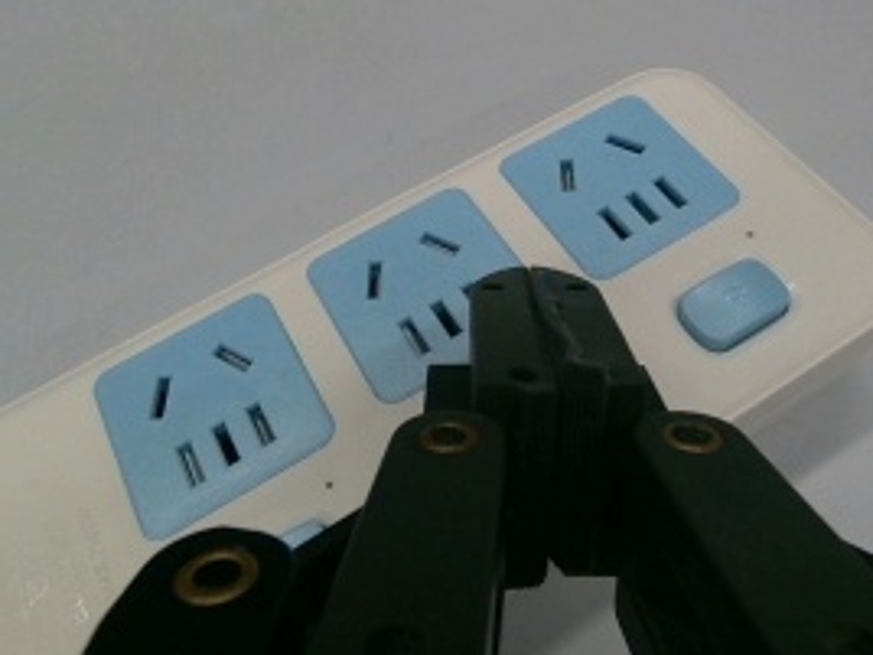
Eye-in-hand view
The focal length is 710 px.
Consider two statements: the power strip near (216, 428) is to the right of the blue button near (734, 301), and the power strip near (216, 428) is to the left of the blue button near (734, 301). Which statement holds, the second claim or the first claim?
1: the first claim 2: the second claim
2

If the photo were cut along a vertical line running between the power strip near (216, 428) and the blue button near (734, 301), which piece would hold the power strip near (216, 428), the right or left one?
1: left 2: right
1

